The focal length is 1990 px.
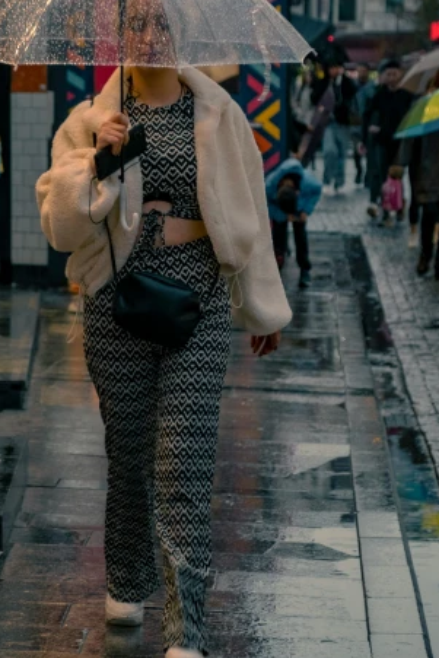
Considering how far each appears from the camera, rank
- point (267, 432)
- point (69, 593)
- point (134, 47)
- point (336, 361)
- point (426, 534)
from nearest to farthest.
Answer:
point (134, 47) < point (69, 593) < point (426, 534) < point (267, 432) < point (336, 361)

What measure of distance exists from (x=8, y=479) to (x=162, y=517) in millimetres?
1910

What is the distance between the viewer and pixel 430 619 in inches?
255

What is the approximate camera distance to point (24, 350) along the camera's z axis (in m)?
11.1

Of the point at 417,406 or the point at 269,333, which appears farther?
the point at 417,406

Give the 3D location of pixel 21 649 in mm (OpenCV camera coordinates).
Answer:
(-578, 935, 5806)

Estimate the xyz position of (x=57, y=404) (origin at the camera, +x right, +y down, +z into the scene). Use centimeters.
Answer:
(-83, 39, 1018)

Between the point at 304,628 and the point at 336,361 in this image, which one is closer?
the point at 304,628

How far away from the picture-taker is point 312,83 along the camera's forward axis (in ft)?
105

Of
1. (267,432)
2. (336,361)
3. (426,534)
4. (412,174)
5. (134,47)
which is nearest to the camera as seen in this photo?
(134,47)

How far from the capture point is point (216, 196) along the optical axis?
5572 millimetres

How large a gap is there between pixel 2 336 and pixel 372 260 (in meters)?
7.85

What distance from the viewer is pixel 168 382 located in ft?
18.5

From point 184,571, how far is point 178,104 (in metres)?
1.32

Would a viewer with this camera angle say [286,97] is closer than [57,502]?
No

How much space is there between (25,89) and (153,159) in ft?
31.8

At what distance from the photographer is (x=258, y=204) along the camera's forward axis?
5736 millimetres

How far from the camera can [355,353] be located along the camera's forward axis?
1266 cm

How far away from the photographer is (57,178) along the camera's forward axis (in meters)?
5.61

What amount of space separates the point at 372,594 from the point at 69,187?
191cm

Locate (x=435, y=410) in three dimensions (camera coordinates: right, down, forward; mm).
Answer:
(1175, 444, 10867)

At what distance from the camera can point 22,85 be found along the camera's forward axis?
15.1 metres

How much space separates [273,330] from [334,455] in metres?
3.23
